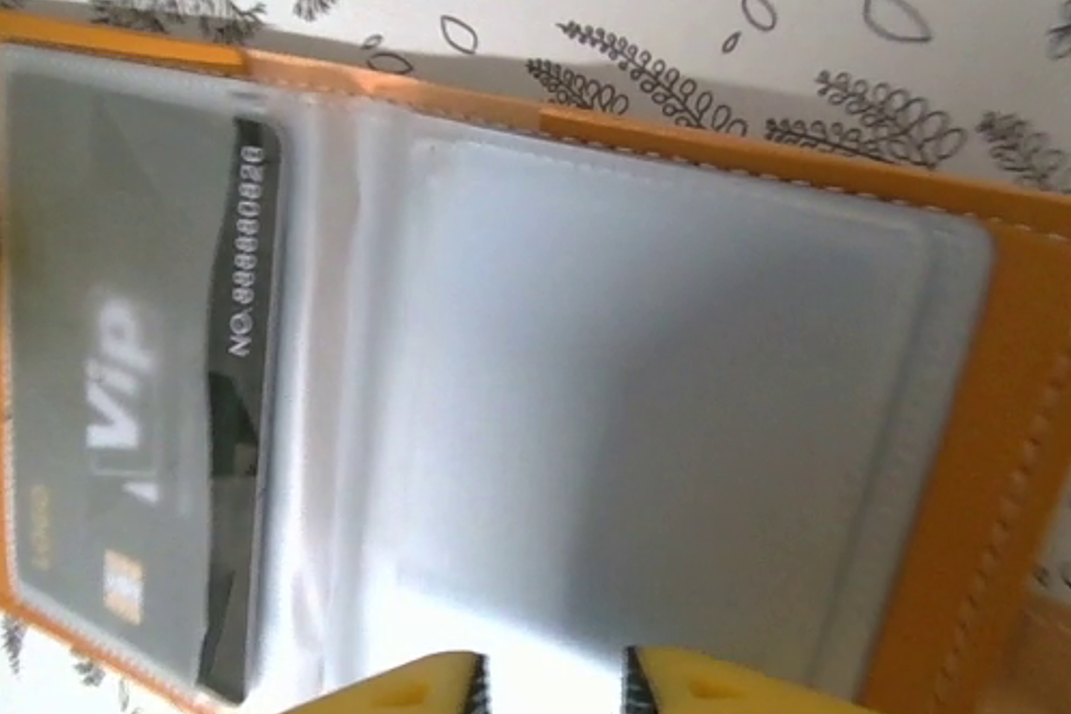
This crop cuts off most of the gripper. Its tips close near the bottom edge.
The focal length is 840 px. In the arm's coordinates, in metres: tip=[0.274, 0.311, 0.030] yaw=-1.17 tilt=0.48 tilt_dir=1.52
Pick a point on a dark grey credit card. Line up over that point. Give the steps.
Dark grey credit card: at (130, 454)
Spot straight below the gripper: (601, 629)
Offset right in the picture ≈ -0.073 m
Offset up in the picture ≈ 0.016 m
Picture right, in the arm's axes = (cos(yaw), sin(yaw)) = (cos(-1.17), sin(-1.17)) = (0.390, -0.921)
Picture up, in the arm's axes = (-sin(yaw), cos(yaw)) = (0.921, 0.390)
Move = offset right * picture right + offset up * picture up = -0.073 * (0.390, -0.921) + 0.016 * (0.921, 0.390) = (-0.014, 0.073) m
Target = tip + move = (0.274, 0.311) + (-0.014, 0.073) = (0.260, 0.384) m
Distance to move = sqrt((-0.014)^2 + 0.073^2) = 0.074 m
Lined up before the move (within 0.02 m)? 0.074 >= 0.02, so no
